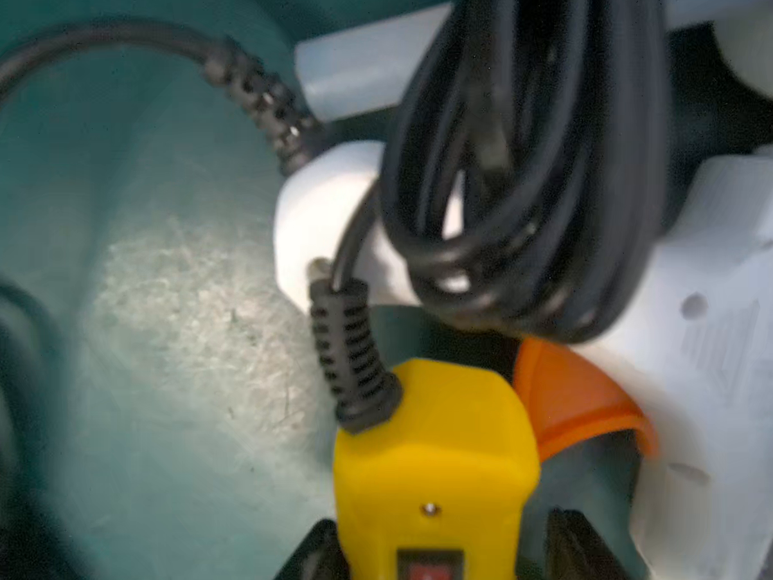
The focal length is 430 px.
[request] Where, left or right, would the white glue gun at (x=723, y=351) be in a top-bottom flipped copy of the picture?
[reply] Right.
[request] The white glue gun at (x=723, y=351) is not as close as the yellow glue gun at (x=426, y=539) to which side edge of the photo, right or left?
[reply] Left.
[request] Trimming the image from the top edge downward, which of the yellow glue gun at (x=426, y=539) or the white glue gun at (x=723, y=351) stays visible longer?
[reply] The yellow glue gun.
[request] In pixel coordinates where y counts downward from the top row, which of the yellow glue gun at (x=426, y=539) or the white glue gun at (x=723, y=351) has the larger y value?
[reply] The yellow glue gun.
